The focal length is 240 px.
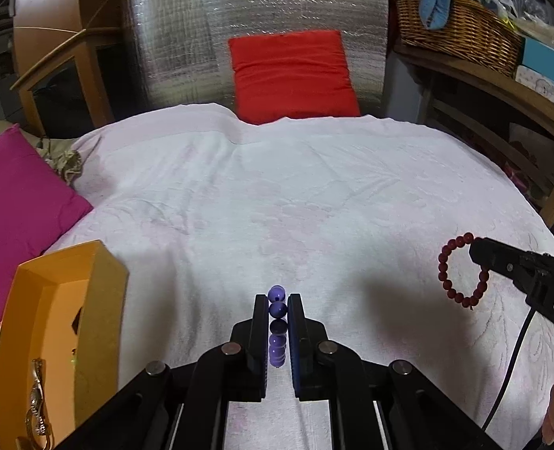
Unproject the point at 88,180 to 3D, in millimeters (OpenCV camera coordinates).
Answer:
(-458, -118, 454)

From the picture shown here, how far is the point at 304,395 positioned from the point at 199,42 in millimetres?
1014

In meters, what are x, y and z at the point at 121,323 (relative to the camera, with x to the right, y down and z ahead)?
(-0.169, 0.105, 0.207)

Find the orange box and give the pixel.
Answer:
(57, 331)

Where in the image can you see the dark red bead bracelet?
(460, 276)

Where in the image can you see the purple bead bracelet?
(277,325)

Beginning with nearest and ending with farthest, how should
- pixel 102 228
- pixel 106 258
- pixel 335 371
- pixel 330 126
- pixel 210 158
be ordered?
1. pixel 335 371
2. pixel 106 258
3. pixel 102 228
4. pixel 210 158
5. pixel 330 126

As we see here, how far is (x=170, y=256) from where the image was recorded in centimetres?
27.3

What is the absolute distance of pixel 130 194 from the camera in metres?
0.41

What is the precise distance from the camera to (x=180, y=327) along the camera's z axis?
0.21m

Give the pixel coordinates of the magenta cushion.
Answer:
(10, 193)

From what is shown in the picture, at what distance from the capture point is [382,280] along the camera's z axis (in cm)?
23.1

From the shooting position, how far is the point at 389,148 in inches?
17.91

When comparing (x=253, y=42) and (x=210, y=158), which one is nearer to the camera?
(x=210, y=158)

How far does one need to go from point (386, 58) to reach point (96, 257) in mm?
1155

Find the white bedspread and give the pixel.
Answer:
[274, 205]

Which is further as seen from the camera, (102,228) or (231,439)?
(102,228)

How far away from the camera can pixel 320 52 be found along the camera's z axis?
67.5 cm

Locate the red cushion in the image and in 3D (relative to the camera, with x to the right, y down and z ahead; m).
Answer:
[292,75], at (0.051, -0.482, 0.672)

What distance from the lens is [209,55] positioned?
2.394 ft

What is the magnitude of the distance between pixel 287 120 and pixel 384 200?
402 mm

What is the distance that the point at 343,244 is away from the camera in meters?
0.27

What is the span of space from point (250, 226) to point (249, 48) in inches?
28.82
